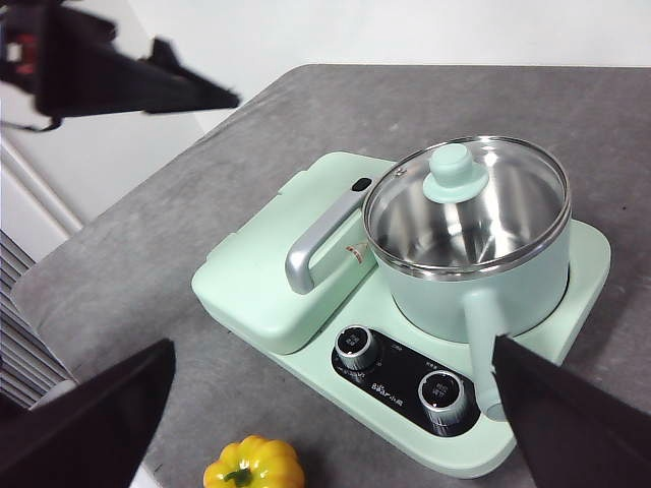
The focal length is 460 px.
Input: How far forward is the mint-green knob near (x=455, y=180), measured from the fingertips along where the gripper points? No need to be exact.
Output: 22cm
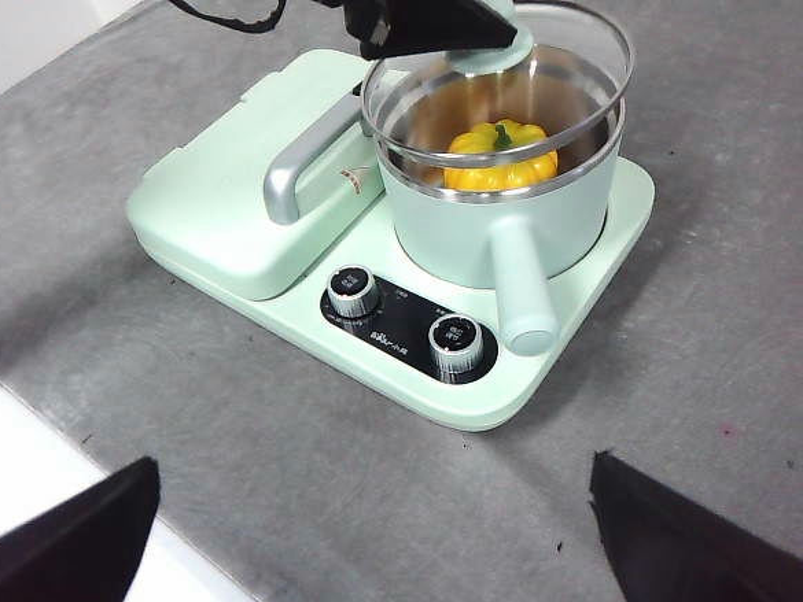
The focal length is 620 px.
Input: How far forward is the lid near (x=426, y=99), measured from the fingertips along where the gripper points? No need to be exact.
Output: 35cm
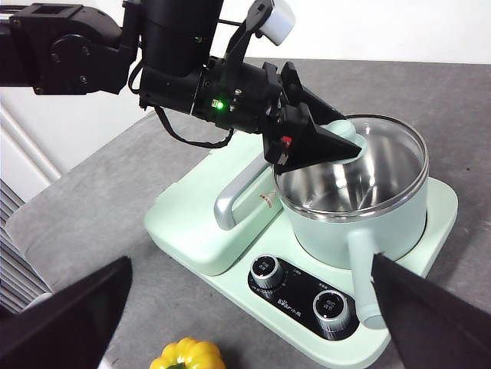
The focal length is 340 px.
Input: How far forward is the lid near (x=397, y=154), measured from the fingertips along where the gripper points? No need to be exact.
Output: 24cm
